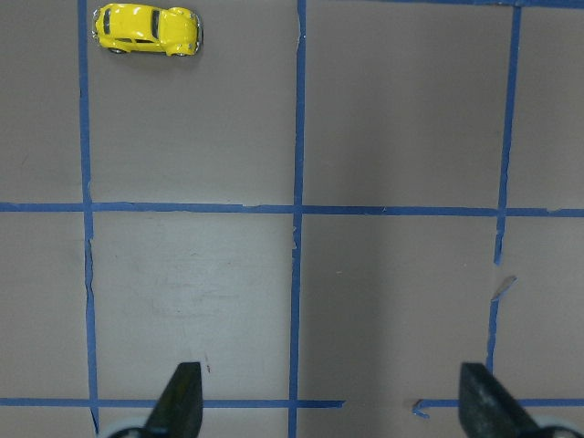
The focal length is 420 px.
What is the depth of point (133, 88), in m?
0.472
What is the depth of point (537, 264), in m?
0.509
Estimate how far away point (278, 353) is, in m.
0.511
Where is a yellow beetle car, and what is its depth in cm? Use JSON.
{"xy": [124, 27], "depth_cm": 43.0}
